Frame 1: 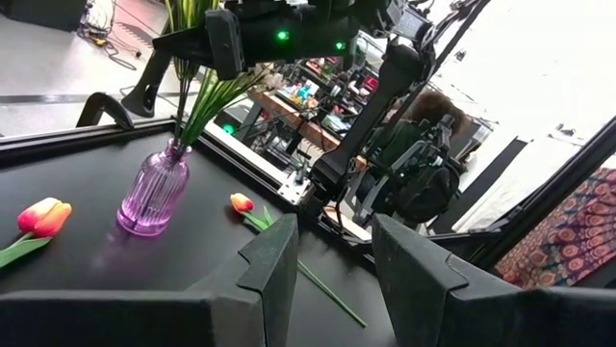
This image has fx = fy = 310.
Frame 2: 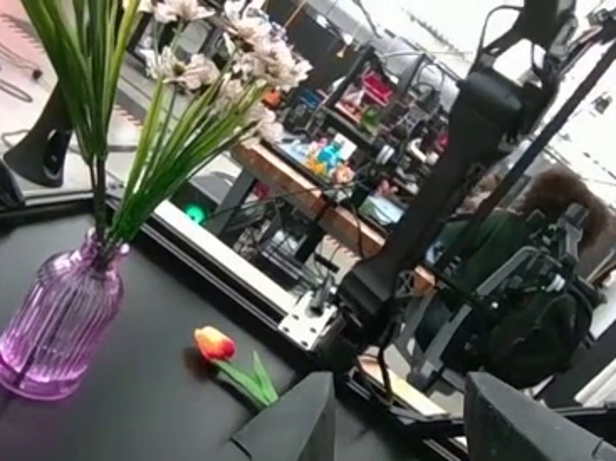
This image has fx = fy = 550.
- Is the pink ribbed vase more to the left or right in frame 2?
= left
